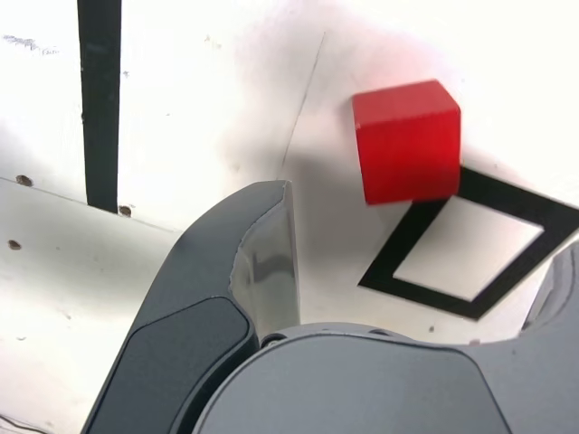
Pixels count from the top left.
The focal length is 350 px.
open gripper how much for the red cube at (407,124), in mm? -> 40mm
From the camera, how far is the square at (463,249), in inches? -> 8.7in
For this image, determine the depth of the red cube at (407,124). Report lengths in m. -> 0.138m
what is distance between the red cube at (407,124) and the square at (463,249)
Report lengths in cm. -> 11.9cm
